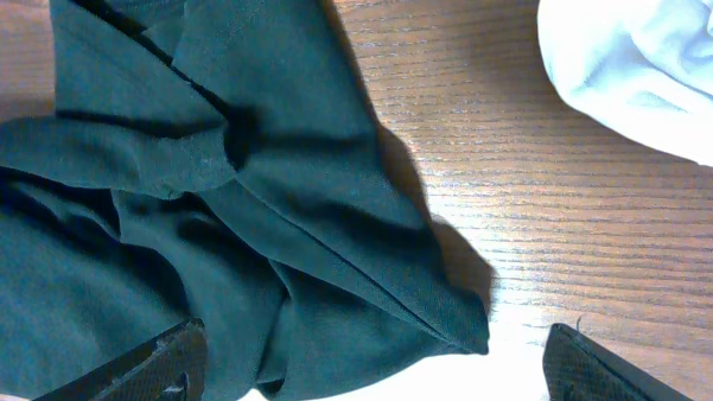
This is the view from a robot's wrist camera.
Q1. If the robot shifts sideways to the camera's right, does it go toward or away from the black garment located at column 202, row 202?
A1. away from

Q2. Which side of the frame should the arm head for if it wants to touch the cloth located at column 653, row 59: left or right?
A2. right

